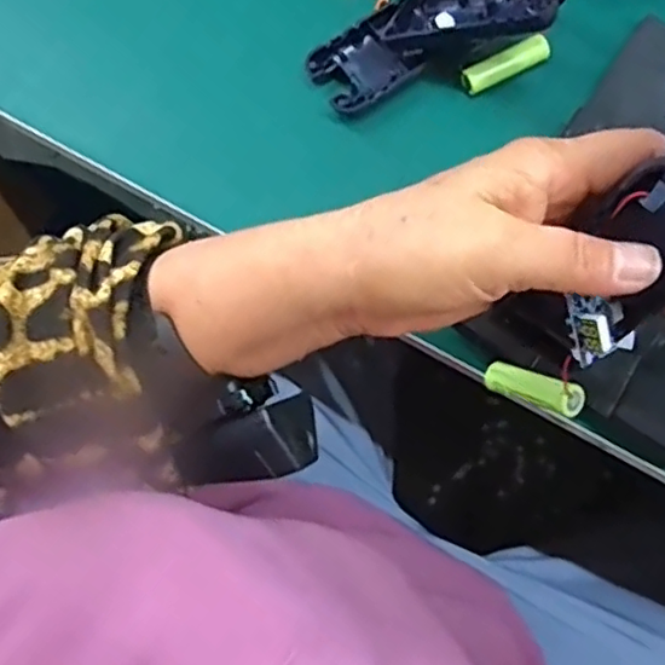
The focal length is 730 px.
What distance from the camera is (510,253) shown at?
218mm

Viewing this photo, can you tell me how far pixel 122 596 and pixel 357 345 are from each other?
0.412m

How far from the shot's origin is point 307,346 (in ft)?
0.926

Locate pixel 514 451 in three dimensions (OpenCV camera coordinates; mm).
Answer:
(273, 178, 1074)

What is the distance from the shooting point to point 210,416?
0.970 feet

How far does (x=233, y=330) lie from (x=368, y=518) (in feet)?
0.813

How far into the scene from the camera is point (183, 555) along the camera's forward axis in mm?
249

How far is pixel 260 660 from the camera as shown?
9.31 inches

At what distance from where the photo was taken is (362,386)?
633mm

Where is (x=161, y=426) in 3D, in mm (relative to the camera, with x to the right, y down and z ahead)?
(-64, 35, 287)

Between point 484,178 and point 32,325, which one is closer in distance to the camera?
point 484,178

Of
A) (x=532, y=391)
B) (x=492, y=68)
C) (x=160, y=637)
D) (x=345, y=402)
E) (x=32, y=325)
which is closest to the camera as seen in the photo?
(x=160, y=637)

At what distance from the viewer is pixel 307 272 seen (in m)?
0.249

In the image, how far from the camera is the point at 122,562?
233 mm

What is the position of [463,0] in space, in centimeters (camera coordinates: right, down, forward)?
(7.1, -18.0, 38.4)

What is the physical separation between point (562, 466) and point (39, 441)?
0.901m

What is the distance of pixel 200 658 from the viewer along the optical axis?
0.226 meters

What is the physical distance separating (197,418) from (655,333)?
21.4 cm

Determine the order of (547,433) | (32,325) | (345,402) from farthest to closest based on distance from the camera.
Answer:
(547,433)
(345,402)
(32,325)

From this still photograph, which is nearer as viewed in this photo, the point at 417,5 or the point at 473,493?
the point at 417,5

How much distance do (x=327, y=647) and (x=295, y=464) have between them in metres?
0.070

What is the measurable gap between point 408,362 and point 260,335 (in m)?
0.828

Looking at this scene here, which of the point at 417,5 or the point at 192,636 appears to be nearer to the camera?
the point at 192,636
